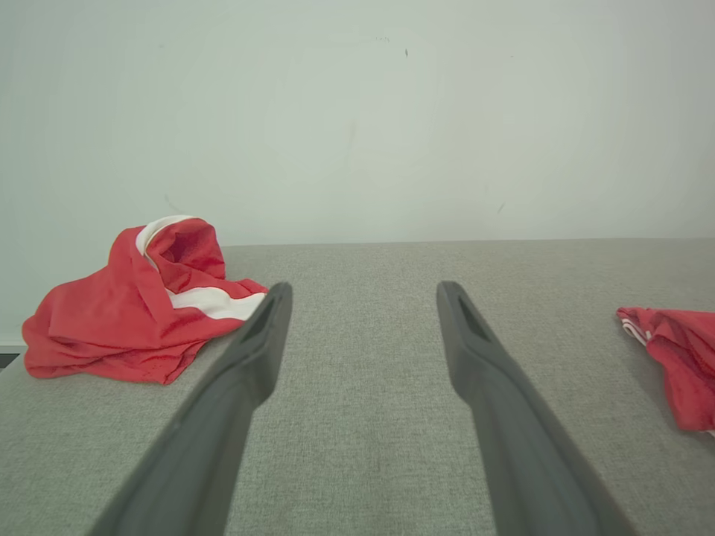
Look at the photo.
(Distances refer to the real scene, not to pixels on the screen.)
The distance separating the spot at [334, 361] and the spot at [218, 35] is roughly 52.1 cm.
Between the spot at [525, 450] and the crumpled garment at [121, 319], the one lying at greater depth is the crumpled garment at [121, 319].
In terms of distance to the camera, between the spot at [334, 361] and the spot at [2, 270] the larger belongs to the spot at [2, 270].
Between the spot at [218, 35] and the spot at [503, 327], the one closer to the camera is the spot at [503, 327].
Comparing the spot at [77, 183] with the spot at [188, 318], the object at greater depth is the spot at [77, 183].
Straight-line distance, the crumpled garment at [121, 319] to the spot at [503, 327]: 31.7 cm.
